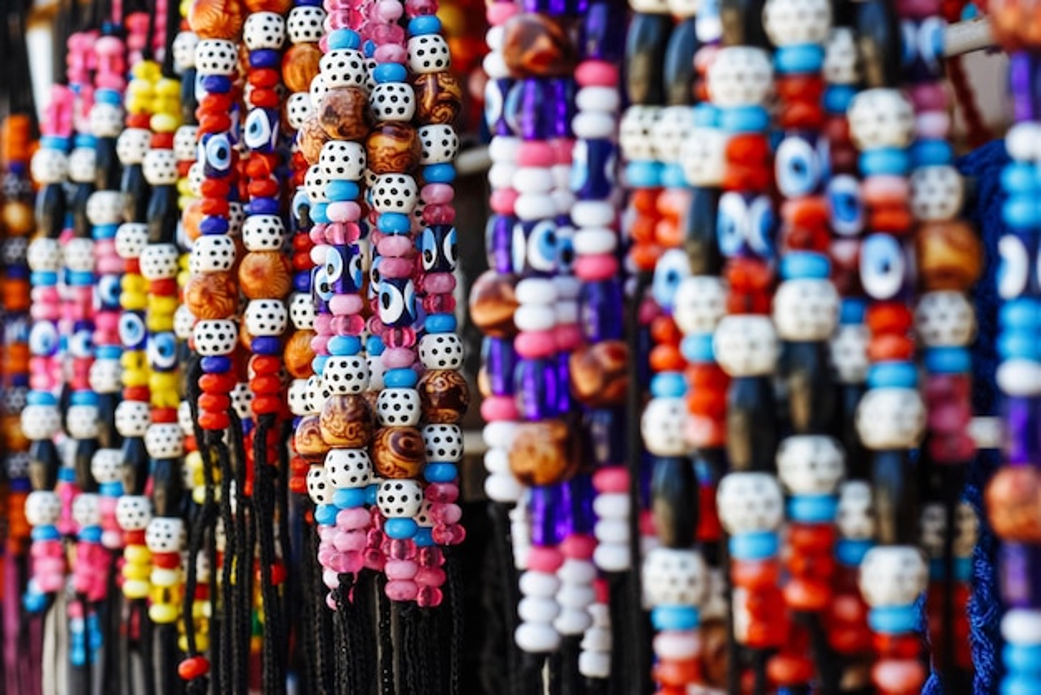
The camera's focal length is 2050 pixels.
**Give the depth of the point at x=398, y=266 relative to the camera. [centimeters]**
38.9 centimeters

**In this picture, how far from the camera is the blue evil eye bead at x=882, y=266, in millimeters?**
316 millimeters

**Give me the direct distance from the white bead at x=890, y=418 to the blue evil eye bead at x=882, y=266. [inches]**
0.9 inches

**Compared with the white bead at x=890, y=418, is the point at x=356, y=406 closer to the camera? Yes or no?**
no

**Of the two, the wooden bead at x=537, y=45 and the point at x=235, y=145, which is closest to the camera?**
the wooden bead at x=537, y=45

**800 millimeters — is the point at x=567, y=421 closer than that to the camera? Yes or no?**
yes

